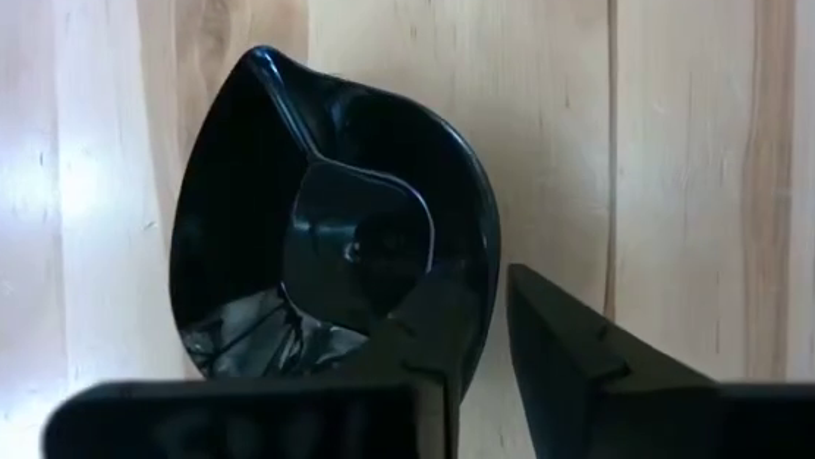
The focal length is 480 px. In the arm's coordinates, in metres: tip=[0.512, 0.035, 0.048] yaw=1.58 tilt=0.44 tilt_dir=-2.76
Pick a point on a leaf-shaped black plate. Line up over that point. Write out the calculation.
Leaf-shaped black plate: at (332, 248)
Going straight down, the gripper lands at: (494, 275)
Gap right in the image ~ -0.045 m
Gap up in the image ~ 0.006 m
Image right, in the arm's axes = (cos(yaw), sin(yaw)) = (cos(1.58), sin(1.58)) = (-0.009, 1.000)
Image up, in the arm's axes = (-sin(yaw), cos(yaw)) = (-1.000, -0.009)
Move = gap right * image right + gap up * image up = -0.045 * (-0.009, 1.000) + 0.006 * (-1.000, -0.009) = (-0.006, -0.045) m
Target = tip + move = (0.512, 0.035) + (-0.006, -0.045) = (0.506, -0.010) m
Length of the move = sqrt((-0.006)**2 + (-0.045)**2) = 0.045 m
Already lined up (within 0.02 m)? 0.045 >= 0.02, so no
